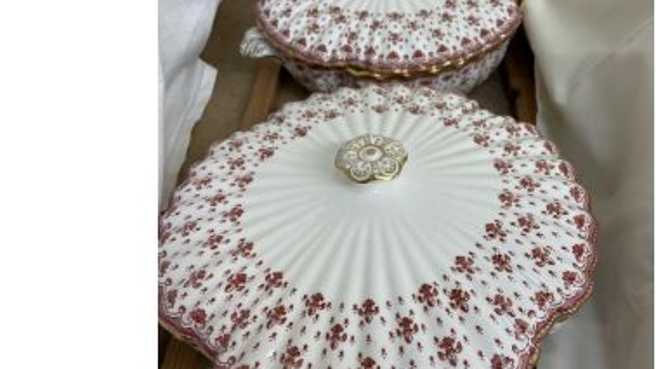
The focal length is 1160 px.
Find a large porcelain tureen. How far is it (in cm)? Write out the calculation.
Position in the image: (375, 265)
Endpoints: (160, 310), (594, 224)
Apparent span = √((594 − 160)² + (310 − 224)²) = 442 px
True span ≈ 26.5 cm
Depth = focal length × true span ÷ apparent span = 1160 × 26.5 ÷ 442 = 69.5 cm
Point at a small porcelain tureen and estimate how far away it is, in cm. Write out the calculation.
Position in the image: (387, 12)
Endpoints: (249, 30), (516, 6)
Apparent span = √((516 − 249)² + (30 − 6)²) = 268 px
True span ≈ 21.2 cm
Depth = focal length × true span ÷ apparent span = 1160 × 21.2 ÷ 268 = 91.8 cm
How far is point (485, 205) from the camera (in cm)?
71.9
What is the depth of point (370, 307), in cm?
66.6
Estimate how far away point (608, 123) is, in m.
0.890
